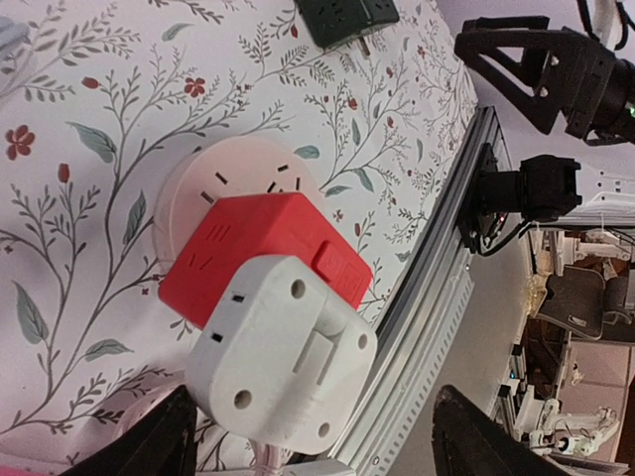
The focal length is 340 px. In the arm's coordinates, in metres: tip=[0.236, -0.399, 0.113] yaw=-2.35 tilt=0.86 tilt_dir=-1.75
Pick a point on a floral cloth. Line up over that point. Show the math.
Floral cloth: at (115, 89)
Spot straight below the gripper: (297, 398)
Offset right in the image ≈ -0.040 m
Offset up in the image ≈ 0.130 m
Image right, in the arm's axes = (cos(yaw), sin(yaw)) = (cos(-2.35), sin(-2.35)) = (-0.703, -0.711)
Image up, in the arm's axes = (-sin(yaw), cos(yaw)) = (0.711, -0.703)
Move = offset right · image right + offset up · image up = -0.040 · (-0.703, -0.711) + 0.130 · (0.711, -0.703) = (0.121, -0.063) m
Target = tip + move = (0.236, -0.399) + (0.121, -0.063) = (0.357, -0.462) m
Distance to move = √(0.121² + (-0.063)²) = 0.136 m
Lined up before the move (within 0.02 m)? 0.136 ≥ 0.02, so no
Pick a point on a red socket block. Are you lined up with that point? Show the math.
Red socket block: at (241, 228)
Spot straight below the gripper: (297, 398)
Offset right in the image ≈ 0.006 m, ignoring height (the point only appears left of the landing spot because of the viewpoint)
Offset up in the image ≈ 0.055 m
Image right, in the arm's axes = (cos(yaw), sin(yaw)) = (cos(-2.35), sin(-2.35)) = (-0.703, -0.711)
Image up, in the arm's axes = (-sin(yaw), cos(yaw)) = (0.711, -0.703)
Move = offset right · image right + offset up · image up = 0.006 · (-0.703, -0.711) + 0.055 · (0.711, -0.703) = (0.035, -0.043) m
Target = tip + move = (0.236, -0.399) + (0.035, -0.043) = (0.271, -0.442) m
Distance to move = √(0.035² + (-0.043)²) = 0.055 m
Lined up (within 0.02 m)? 0.055 ≥ 0.02, so no
